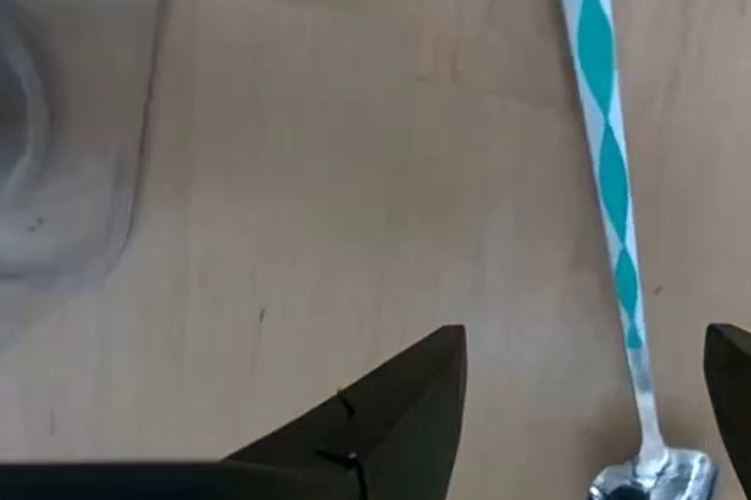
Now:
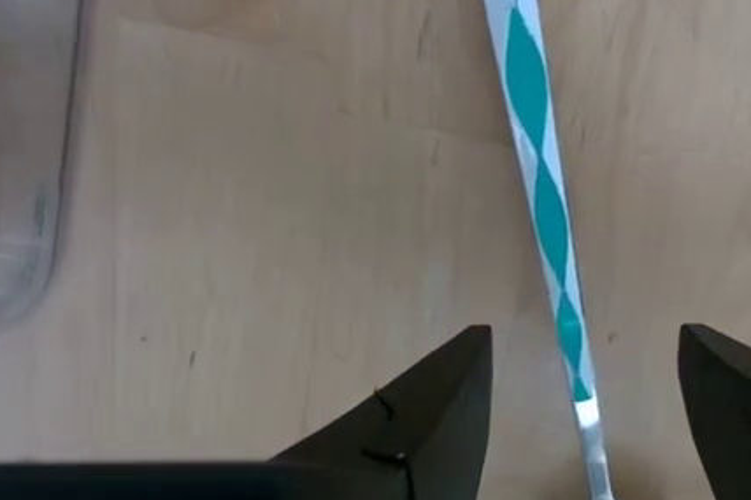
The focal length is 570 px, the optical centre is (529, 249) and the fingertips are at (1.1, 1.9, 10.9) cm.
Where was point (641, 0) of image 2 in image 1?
out of view
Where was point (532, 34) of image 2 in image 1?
[603, 6]
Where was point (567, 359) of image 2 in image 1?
[623, 308]
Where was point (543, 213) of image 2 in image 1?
[608, 174]
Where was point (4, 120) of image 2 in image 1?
[85, 85]
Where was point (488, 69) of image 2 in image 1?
[557, 37]
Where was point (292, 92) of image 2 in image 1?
[367, 59]
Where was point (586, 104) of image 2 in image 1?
[645, 73]
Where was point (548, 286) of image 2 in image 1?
[608, 243]
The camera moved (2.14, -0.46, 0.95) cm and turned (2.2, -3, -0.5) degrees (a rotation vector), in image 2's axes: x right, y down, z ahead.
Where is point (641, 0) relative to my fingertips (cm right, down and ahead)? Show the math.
Match in image 1: out of view, so can't triangulate
Estimated depth ≈ 11.8 cm
Right of the camera = (x - centre x) · depth / focal length = (641 - 529) · 11.8 / 570 = 2.3 cm
Down from the camera = (y - centre y) · depth / focal length = (0 - 249) · 11.8 / 570 = -5.2 cm
From the fingertips = (right, down, depth) - fingertips = (2.3, -5.2, 11.8) - (1.1, 1.9, 10.9) = (1.2, -7.1, 0.9) cm
Is that point where the fingertips would close? no
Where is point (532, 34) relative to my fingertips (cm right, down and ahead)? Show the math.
Match in image 1: (603, 6)
Lens distortion: small
With the camera's turn undone = (603, 6) rotated by (-2.2, 3, 0.5) degrees = (634, 30)
Parallax in x = 634 - 532 = 102 px
Pixels from centre = 634 - 529 = 105 px
Depth = (focal length · move right - pixels from centre · move ahead) / parallax = (570 · 2.14 - 105 · 0.95) / 102 = (1219.8 - 99.75) / 102 = 1120.05 / 102 = 11.0 cm
Right of the camera = (x - centre x) · depth / focal length = (532 - 529) · 11.0 / 570 = 0.1 cm
Down from the camera = (y - centre y) · depth / focal length = (34 - 249) · 11.0 / 570 = -4.1 cm
From the fingertips = (right, down, depth) - fingertips = (0.1, -4.1, 11.0) - (1.1, 1.9, 10.9) = (-1.0, -6.0, 0.1) cm
Is that point where the fingertips would close? no
